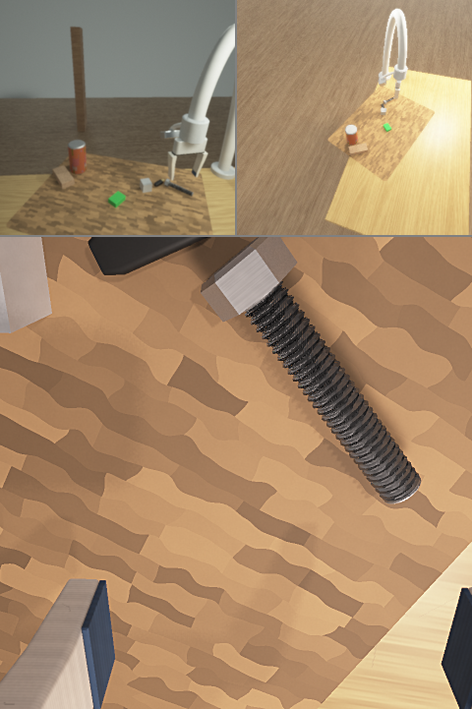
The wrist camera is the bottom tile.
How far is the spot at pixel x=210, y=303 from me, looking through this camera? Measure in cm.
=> Maybe 16.4 centimetres.
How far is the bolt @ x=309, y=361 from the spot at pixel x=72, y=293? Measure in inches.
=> Somewhere around 3.2 inches.
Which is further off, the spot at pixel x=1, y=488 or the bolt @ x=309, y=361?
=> The spot at pixel x=1, y=488.
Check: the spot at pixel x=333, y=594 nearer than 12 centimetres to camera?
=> no
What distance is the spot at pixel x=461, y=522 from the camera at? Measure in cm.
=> 21.0 centimetres or so.
